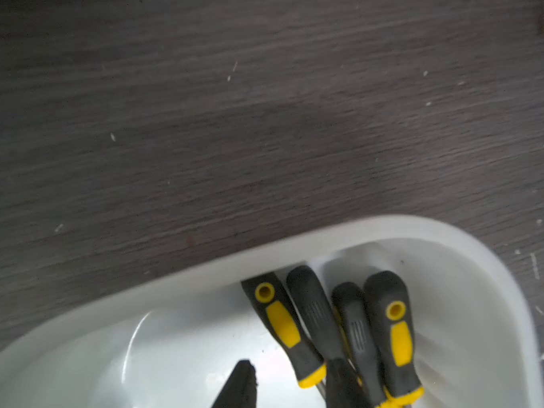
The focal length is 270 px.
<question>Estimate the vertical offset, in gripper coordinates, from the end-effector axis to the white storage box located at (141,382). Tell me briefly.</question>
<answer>It's 0.8 inches down.</answer>
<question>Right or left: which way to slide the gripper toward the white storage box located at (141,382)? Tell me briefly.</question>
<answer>left</answer>
